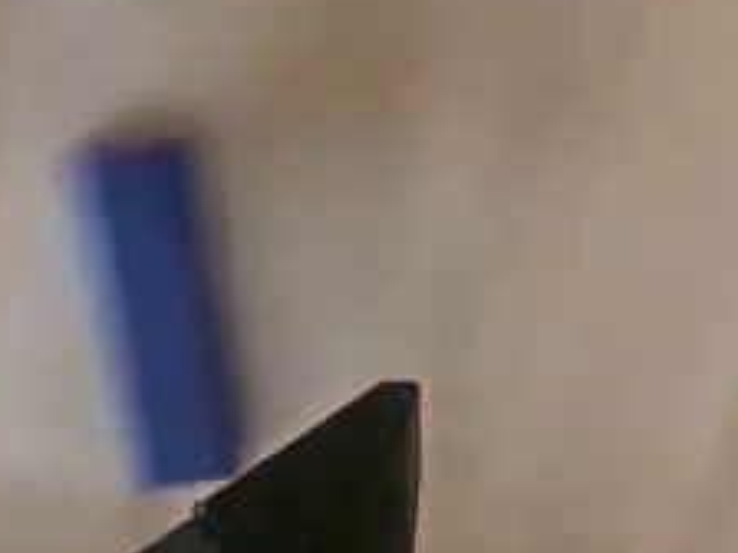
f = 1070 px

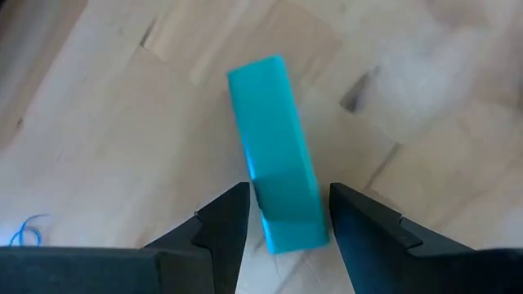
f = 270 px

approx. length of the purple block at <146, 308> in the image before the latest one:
72 mm
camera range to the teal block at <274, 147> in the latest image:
98 mm
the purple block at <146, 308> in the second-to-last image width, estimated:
26 mm
